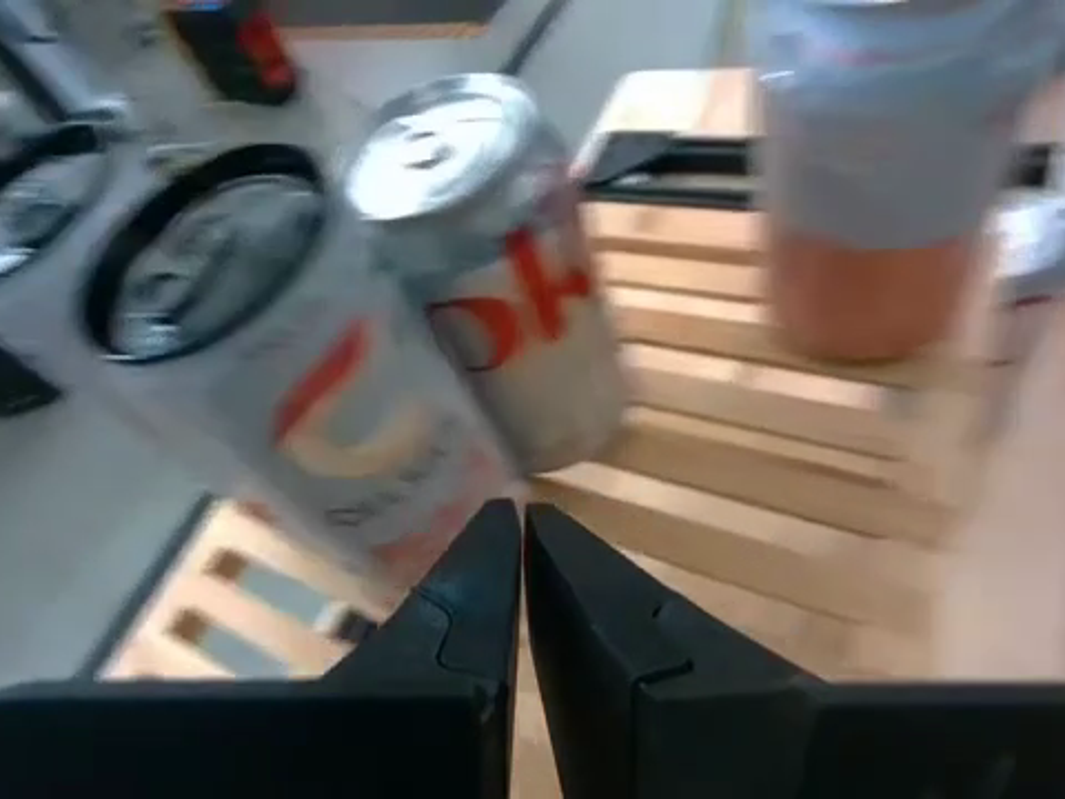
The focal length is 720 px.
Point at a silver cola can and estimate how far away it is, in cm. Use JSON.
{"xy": [460, 187], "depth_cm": 16.7}
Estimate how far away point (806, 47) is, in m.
0.166
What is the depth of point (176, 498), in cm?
175.9
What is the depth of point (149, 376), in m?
0.122
